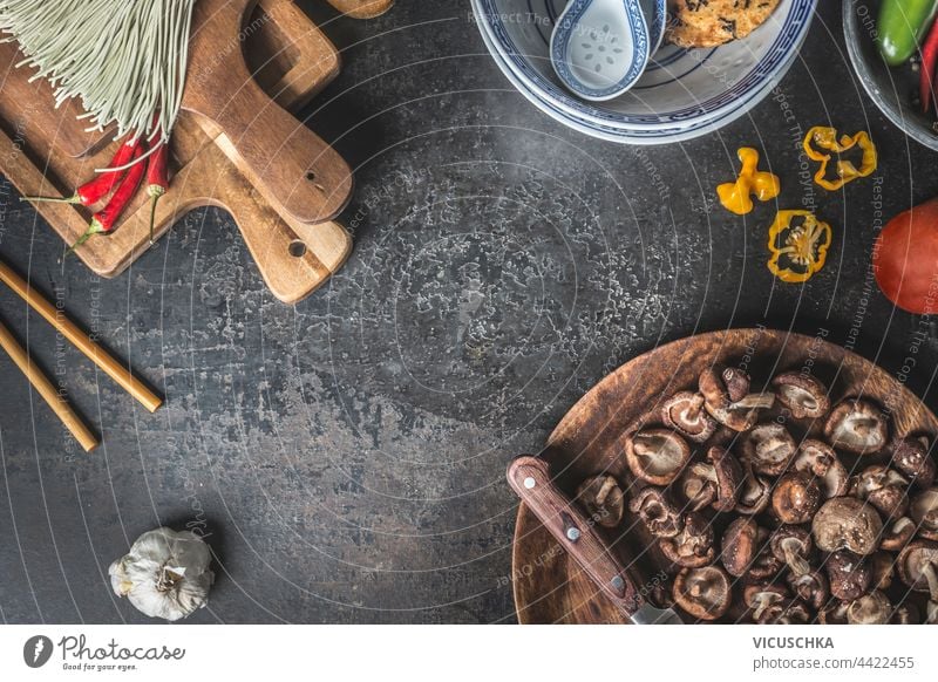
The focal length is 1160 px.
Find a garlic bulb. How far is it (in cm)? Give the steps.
Position in the image: (164, 574)
Opposite edges: (110, 580), (213, 573)
Apparent size = √((213 - 110)² + (580 - 573)²) = 103 px
Physical size ≈ 5.5 cm
Depth = focal length × physical size / apparent size = 1160 × 5.5 / 103 = 61.9 cm
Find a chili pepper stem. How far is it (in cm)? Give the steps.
Position in the image: (53, 199)
Opposite edges: (20, 199), (80, 199)
Apparent size = 80 - 20 = 60 px
Physical size ≈ 3.1 cm
Depth = focal length × physical size / apparent size = 1160 × 3.1 / 60 = 59.9 cm
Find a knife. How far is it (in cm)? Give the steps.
Position in the image: (582, 540)
Opposite edges: (512, 461), (654, 623)
Apparent size = √((654 - 512)² + (623 - 461)²) = 215 px
Physical size ≈ 11.0 cm
Depth = focal length × physical size / apparent size = 1160 × 11.0 / 215 = 59.3 cm
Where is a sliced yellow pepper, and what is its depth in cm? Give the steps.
Position in the image: (840, 145)
Opposite edges: (803, 143), (875, 166)
Apparent size = √((875 - 803)² + (166 - 143)²) = 76 px
Physical size ≈ 4.0 cm
Depth = focal length × physical size / apparent size = 1160 × 4.0 / 76 = 61.1 cm
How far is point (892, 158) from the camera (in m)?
0.61
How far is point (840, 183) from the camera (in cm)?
60.9
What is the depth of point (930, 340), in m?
0.61
